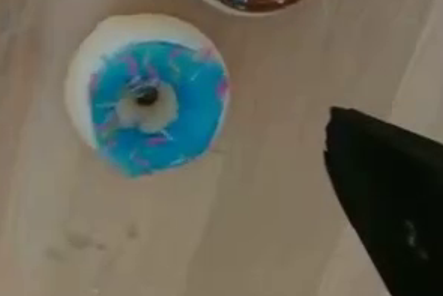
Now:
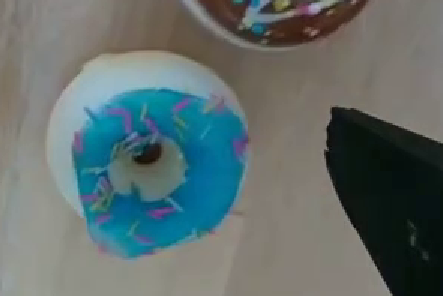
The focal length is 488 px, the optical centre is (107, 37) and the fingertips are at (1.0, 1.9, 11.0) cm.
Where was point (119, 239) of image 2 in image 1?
[123, 162]
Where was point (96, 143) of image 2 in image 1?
[109, 82]
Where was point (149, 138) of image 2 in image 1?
[149, 82]
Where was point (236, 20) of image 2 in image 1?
out of view
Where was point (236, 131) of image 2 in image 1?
[218, 76]
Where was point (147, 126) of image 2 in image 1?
[149, 71]
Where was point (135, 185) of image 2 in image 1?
[137, 120]
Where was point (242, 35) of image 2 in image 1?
[225, 1]
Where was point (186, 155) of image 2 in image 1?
[178, 95]
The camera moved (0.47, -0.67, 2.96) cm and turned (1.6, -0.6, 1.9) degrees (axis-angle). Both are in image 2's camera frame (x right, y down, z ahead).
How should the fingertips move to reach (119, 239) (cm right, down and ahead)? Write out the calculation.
In image 1: (123, 162)
Lens distortion: small
Corrected for the turn = (123, 162) rotated by (-1.6, 0.6, -1.9) degrees = (133, 176)
Shift in y = 176 - 239 = -63 px
Pixels from centre = 176 - 37 = 139 px
Depth = (focal length · move down - pixels from centre · move ahead) / shift = (488 · (-0.67) - 139 · 2.96) / (-63) = (-326.96 - 411.44) / (-63) = -738.4 / (-63) = 11.7 cm
Right of the camera = (x - centre x) · depth / focal length = (119 - 107) · 11.7 / 488 = 0.3 cm
Down from the camera = (y - centre y) · depth / focal length = (239 - 37) · 11.7 / 488 = 4.8 cm
From the fingertips = (right, down, depth) - fingertips = (0.3, 4.8, 11.7) - (1.0, 1.9, 11.0) = (-0.7, 2.9, 0.7) cm
Is that point where the fingertips would close? no
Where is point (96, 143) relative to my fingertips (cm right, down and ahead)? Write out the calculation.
In image 1: (109, 82)
Lens distortion: small
Corrected for the turn = (109, 82) rotated by (-1.6, 0.6, -1.9) degrees = (116, 96)
Shift in y = 96 - 143 = -47 px
Pixels from centre = 96 - 37 = 59 px
Depth = (focal length · move down - pixels from centre · move ahead) / shift = (488 · (-0.67) - 59 · 2.96) / (-47) = (-326.96 - 174.64) / (-47) = -501.6 / (-47) = 10.7 cm
Right of the camera = (x - centre x) · depth / focal length = (96 - 107) · 10.7 / 488 = -0.2 cm
Down from the camera = (y - centre y) · depth / focal length = (143 - 37) · 10.7 / 488 = 2.3 cm
From the fingertips = (right, down, depth) - fingertips = (-0.2, 2.3, 10.7) - (1.0, 1.9, 11.0) = (-1.2, 0.4, -0.3) cm
Is that point where the fingertips would close? yes
